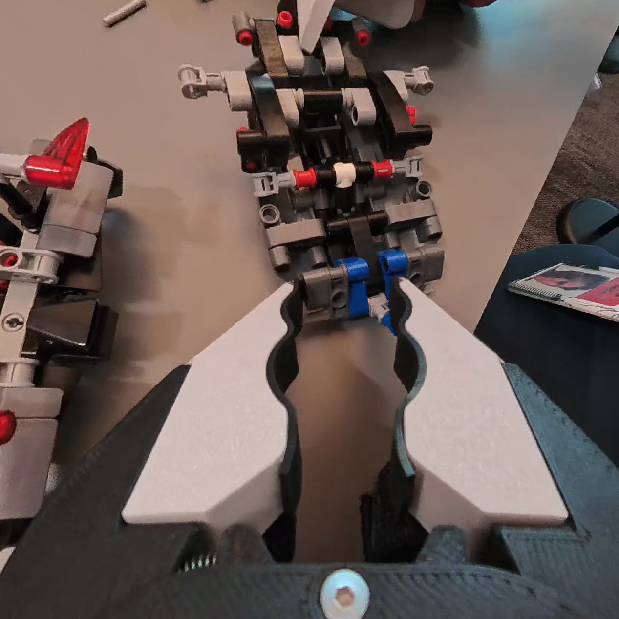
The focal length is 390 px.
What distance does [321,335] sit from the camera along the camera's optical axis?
0.515 feet

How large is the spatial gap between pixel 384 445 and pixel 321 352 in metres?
0.04

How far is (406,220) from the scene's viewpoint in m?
0.15

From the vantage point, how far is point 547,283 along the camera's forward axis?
0.28 m

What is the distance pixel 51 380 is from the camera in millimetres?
121

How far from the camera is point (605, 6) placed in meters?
0.25

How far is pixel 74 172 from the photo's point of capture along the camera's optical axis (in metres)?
0.11

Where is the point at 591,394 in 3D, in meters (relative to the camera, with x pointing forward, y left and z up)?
(0.233, -0.181, -0.055)

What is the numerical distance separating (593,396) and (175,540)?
10.48 inches

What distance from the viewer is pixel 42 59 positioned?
18.9 centimetres

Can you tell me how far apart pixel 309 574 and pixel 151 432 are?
4.3cm

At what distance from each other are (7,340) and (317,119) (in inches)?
5.06

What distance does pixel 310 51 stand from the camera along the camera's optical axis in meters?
0.16

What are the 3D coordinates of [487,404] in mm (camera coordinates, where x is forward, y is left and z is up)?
(78, -38, -20)

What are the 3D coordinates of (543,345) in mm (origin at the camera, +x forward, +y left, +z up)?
(249, -158, -25)

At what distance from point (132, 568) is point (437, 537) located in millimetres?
44

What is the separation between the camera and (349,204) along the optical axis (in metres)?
0.15
